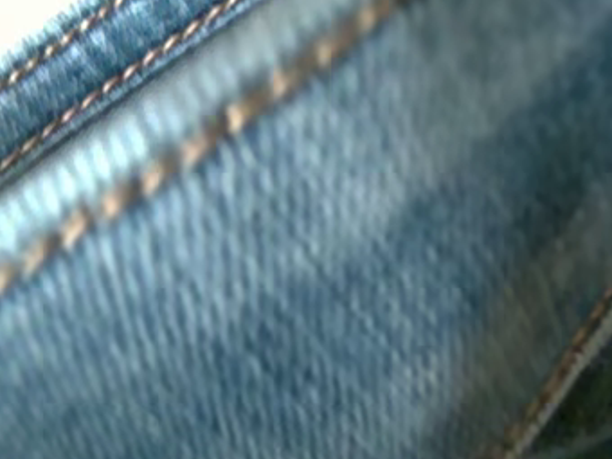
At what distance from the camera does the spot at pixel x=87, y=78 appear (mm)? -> 65 mm
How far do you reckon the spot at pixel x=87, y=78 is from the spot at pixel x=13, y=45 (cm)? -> 1 cm
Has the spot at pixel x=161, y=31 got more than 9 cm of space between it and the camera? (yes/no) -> no
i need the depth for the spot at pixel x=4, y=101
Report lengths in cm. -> 6 cm
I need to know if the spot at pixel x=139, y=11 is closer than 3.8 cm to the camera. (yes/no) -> no
